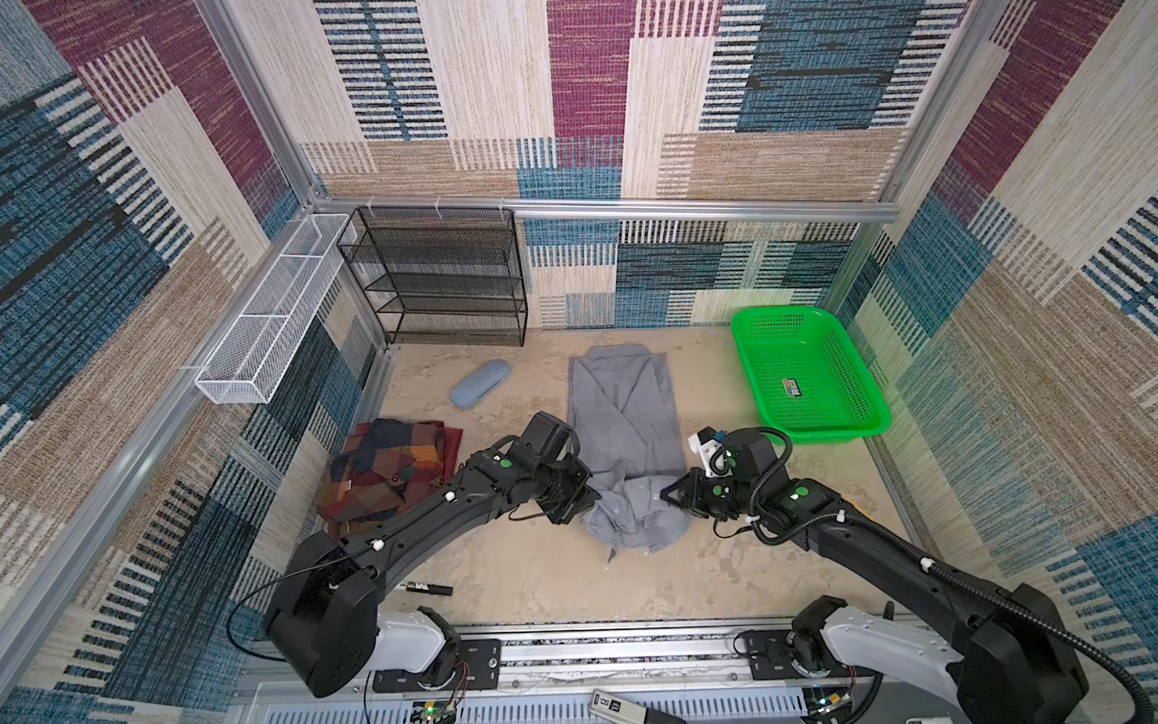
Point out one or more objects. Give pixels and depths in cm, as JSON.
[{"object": "aluminium base rail", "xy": [683, 670], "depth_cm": 74.5}, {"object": "multicolour patchwork folded shirt", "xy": [351, 473], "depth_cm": 91.9}, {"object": "green plastic basket", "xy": [807, 384], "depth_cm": 110.5}, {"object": "blue fabric glasses case", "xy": [491, 374], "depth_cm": 111.5}]
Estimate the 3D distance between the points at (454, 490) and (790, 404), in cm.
82.9
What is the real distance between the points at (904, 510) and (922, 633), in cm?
51.1
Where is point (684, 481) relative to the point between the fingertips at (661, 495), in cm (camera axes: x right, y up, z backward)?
3.0, 3.4, 4.2
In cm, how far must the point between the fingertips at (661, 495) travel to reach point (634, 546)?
10.3
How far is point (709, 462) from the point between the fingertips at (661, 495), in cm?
11.5
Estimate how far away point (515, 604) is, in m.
0.811
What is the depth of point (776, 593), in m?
0.821
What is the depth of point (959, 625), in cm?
43.5
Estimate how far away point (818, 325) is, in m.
1.116
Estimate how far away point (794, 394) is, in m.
1.091
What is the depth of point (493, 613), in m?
0.803
